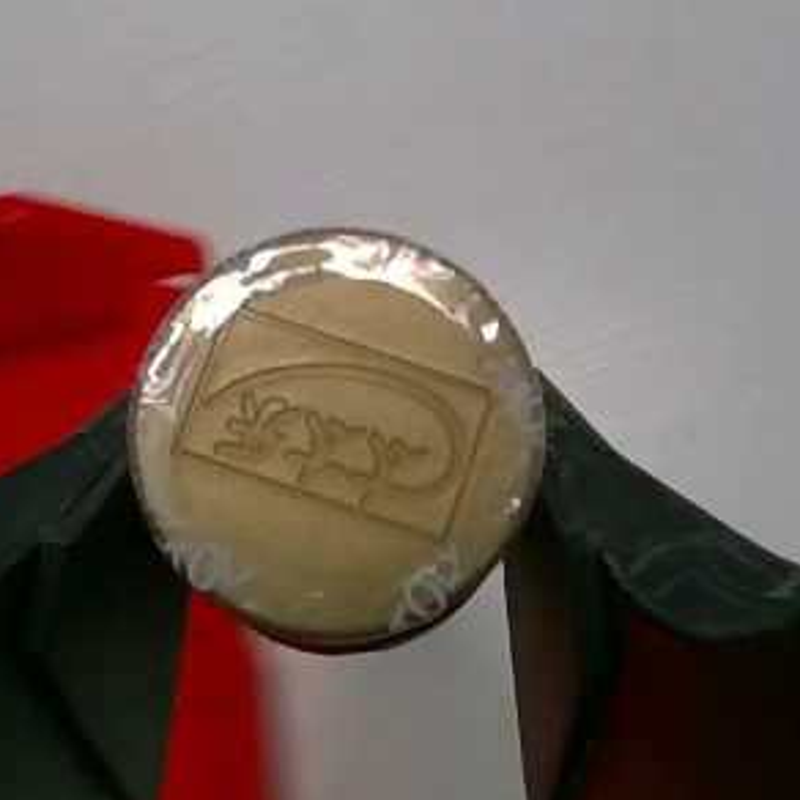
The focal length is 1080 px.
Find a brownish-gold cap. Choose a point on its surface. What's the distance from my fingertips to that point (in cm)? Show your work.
Where the fingertips would meet: pixel (351, 389), depth ≈ 14.9 cm
Brownish-gold cap: pixel (335, 401), depth ≈ 9.0 cm
Ahead = object depth − fingertip depth = 9.0 − 14.9 = -5.9 cm
Right of the fingertips ≈ 0.1 cm
Down from the fingertips ≈ -0.6 cm
Total distance = √(ahead² + right² + down²) = √((-5.9)² + 0.1² + (-0.6)²) = 5.9 cm
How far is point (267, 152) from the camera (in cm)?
37.8
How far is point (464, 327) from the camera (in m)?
0.092
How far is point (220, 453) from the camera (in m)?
0.090
